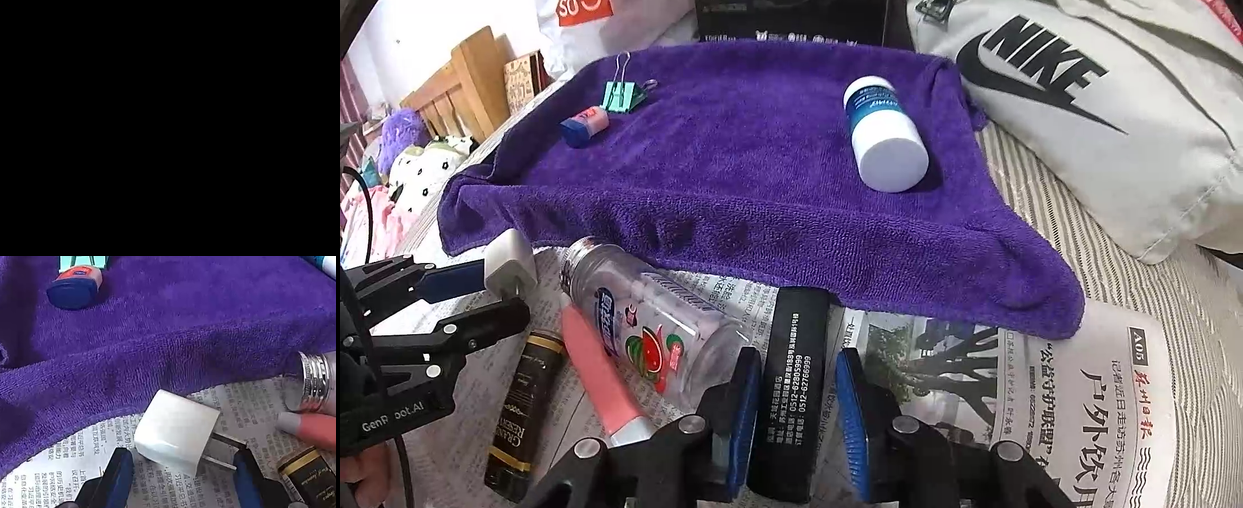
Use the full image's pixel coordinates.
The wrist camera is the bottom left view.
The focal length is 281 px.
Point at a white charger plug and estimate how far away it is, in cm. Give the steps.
Pixel: (175, 433)
Edge pixels: (175, 472), (200, 403)
Size in the image = √((200 − 175)² + (472 − 403)²) = 73 px
Real size ≈ 3.1 cm
Distance from the camera = focal length × real size ÷ size in the image = 281 × 3.1 ÷ 73 = 11.9 cm
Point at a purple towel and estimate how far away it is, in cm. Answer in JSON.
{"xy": [187, 305], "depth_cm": 18.7}
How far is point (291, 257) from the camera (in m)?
0.238
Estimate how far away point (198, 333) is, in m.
0.124
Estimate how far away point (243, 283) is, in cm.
20.4
